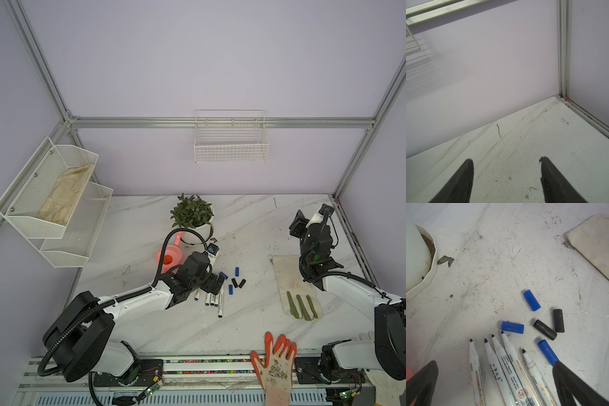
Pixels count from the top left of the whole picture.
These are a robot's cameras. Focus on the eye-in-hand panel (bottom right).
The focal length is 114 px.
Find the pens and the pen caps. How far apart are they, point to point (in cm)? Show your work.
Pens: at (505, 366), depth ≈ 15.7 cm
Pen caps: at (512, 327), depth ≈ 17.5 cm
Gap in the image plane ≈ 4.8 cm
Depth gap = 17.5 − 15.7 = 1.8 cm
Total distance = √(gap in the image plane² + depth gap²) = √(4.8² + 1.8²) = 5.1 cm
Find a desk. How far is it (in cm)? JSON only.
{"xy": [495, 255], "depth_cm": 22.9}
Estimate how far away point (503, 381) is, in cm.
15.2
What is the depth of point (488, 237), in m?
0.244
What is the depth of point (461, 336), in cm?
18.0
